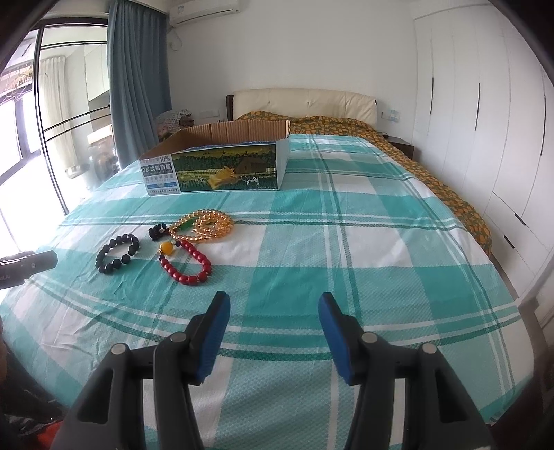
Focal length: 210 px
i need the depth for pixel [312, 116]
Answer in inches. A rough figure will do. 79 inches
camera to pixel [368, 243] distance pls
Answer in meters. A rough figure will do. 0.23 meters
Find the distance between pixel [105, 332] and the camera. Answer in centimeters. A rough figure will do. 15 centimeters
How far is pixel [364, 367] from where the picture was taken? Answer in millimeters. 62 millimeters
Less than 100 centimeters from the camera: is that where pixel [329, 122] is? no
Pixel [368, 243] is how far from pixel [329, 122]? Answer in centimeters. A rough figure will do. 213 centimeters
